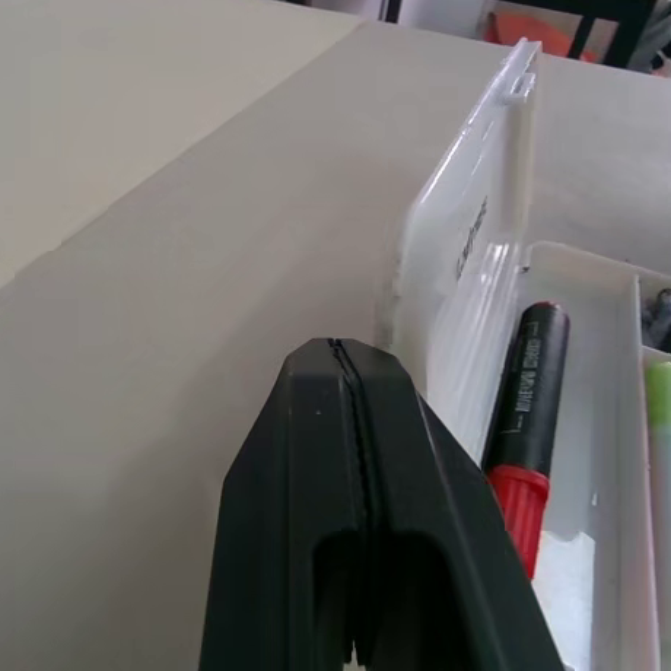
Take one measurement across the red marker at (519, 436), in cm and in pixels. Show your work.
Actual size ≈ 1.9 cm
Opposite edges: (490, 433), (553, 441)
Apparent size = √((553 - 490)² + (441 - 433)²) = 64 px
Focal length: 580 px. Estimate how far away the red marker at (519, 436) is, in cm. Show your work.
Depth = focal length × actual size / apparent size = 580 × 1.9 / 64 = 17.2 cm
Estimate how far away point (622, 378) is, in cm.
22.0
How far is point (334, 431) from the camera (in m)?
0.067
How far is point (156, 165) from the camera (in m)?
0.347
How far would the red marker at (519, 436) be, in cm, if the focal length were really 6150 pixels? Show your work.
Depth = focal length × actual size / apparent size = 6150 × 1.9 / 64 = 182.6 cm
